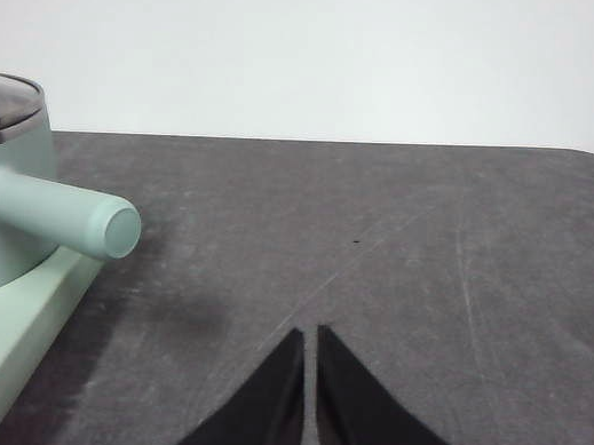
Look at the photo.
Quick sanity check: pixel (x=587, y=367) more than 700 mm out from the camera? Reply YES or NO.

NO

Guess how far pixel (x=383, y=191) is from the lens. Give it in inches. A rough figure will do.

Its depth is about 23 in.

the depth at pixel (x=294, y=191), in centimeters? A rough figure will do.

Looks like 57 cm.

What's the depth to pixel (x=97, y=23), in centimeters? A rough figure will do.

67 cm.

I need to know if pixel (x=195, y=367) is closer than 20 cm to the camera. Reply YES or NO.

NO

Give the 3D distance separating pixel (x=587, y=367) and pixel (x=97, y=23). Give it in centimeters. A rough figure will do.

roughly 65 cm

